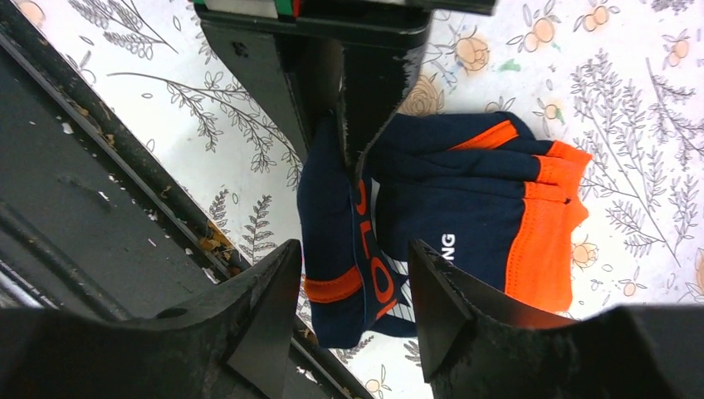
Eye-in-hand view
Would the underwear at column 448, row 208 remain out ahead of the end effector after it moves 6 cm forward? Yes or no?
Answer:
No
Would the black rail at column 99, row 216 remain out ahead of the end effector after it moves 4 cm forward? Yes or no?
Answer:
No
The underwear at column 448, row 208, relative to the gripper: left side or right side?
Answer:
right
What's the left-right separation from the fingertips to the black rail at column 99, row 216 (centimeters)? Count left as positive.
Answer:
11.4
